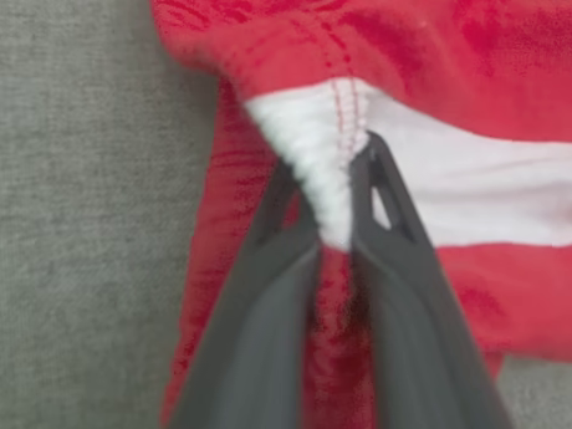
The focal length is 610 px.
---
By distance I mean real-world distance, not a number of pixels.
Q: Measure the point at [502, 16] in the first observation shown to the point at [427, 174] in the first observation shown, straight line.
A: 4.1 centimeters
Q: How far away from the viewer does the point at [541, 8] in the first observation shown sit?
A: 12.8 centimeters
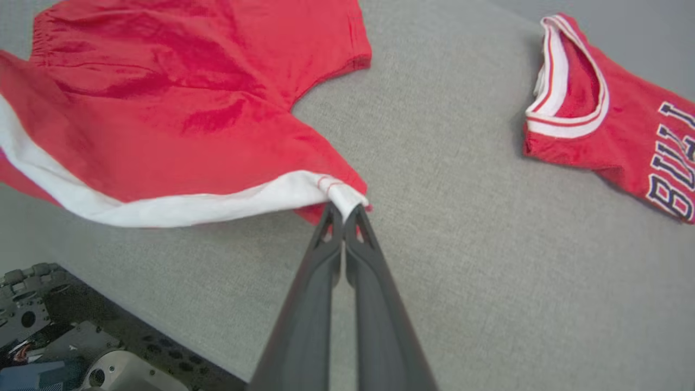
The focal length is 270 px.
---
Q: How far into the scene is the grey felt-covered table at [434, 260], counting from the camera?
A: 22.5 centimeters
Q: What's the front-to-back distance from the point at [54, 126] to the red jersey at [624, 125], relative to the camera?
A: 6.1 centimeters
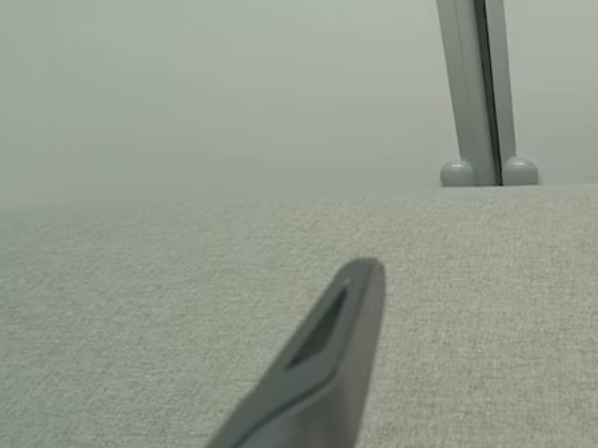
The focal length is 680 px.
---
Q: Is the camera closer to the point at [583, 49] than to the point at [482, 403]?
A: no
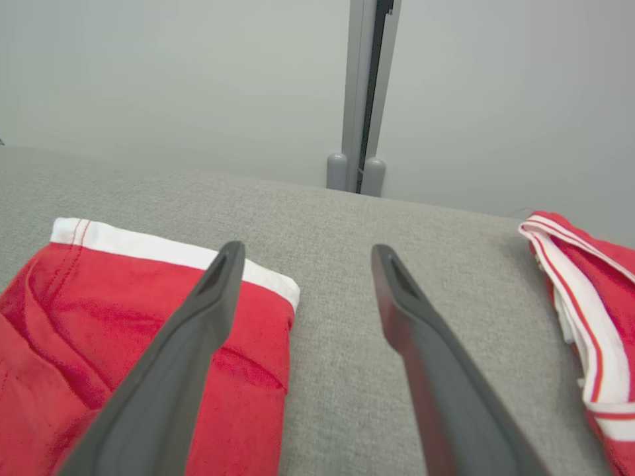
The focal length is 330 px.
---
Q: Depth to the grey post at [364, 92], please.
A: 51.8 centimeters
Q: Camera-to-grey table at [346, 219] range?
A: 30.7 centimeters
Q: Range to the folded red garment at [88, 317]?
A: 16.7 centimeters
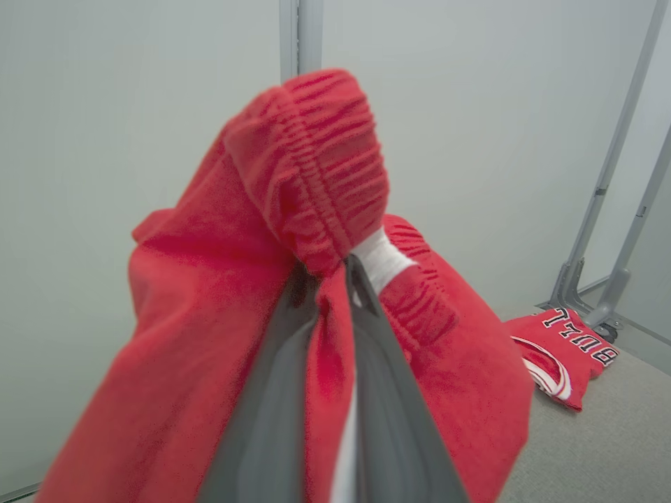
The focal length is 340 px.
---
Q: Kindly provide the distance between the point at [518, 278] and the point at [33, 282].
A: 122.6 centimeters
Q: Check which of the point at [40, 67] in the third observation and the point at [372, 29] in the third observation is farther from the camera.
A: the point at [40, 67] in the third observation
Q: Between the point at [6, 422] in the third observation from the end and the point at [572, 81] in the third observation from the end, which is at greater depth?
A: the point at [572, 81] in the third observation from the end
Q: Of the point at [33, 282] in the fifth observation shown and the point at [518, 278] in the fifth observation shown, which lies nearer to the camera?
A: the point at [33, 282] in the fifth observation shown
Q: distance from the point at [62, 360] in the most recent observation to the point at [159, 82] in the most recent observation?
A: 47.9 centimeters
